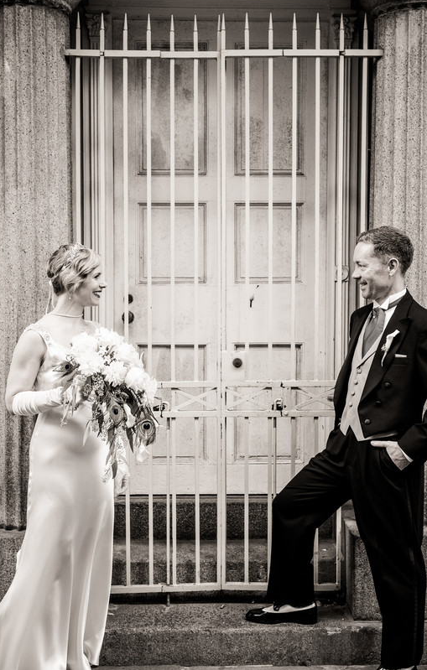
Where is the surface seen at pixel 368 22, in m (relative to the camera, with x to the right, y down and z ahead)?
(0.93, -1.87, 5.20)

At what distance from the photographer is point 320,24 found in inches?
206

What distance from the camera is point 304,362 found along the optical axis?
5.22 m

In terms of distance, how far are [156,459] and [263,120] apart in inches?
84.4

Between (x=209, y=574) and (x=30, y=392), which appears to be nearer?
(x=30, y=392)

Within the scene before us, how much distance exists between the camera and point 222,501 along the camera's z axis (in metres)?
4.82

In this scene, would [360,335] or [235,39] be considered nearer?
[360,335]

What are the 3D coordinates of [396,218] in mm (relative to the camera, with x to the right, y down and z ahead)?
(989, -630, 4667)

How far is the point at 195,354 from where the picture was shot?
4.73 metres

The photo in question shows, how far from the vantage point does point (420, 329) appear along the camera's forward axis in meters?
4.01

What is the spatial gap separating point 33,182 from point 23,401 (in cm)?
137

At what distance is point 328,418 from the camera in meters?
4.90

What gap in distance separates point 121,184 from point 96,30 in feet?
2.94

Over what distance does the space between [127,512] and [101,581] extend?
0.48 m

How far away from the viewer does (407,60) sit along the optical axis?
15.4ft

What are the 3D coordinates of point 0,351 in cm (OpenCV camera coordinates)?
(-114, 9, 464)

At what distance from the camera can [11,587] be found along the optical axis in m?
4.00

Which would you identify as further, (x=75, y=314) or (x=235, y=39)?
(x=235, y=39)

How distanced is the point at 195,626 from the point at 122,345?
1.66 metres

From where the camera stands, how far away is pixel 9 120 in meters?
4.63

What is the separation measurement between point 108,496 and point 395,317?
161cm
